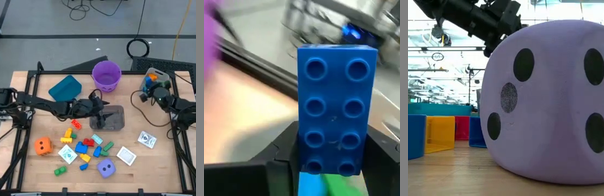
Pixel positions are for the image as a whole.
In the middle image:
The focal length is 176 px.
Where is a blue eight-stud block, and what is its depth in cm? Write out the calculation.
Pixel: (335, 109)
Opposite edges: (299, 109), (368, 111)
Span in the image = sqrt((368 - 299)^2 + (111 - 109)^2) = 69 px
Actual span: about 3.3 cm
Depth = focal length * actual span / span in the image = 176 * 3.3 / 69 = 8.4 cm
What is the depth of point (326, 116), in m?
0.084
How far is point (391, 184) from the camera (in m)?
0.063
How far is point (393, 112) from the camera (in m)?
0.212
